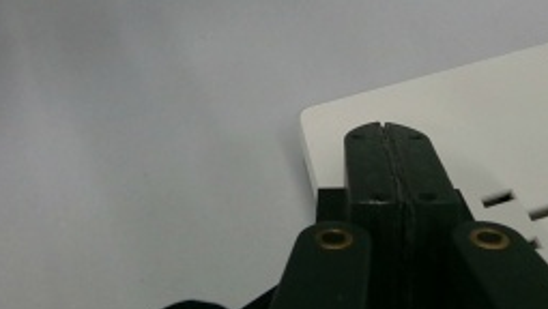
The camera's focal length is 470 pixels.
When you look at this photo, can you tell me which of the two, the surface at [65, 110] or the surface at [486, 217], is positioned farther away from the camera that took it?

The surface at [65, 110]

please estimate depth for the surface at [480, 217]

107 millimeters

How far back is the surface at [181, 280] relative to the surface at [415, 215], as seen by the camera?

69 millimeters

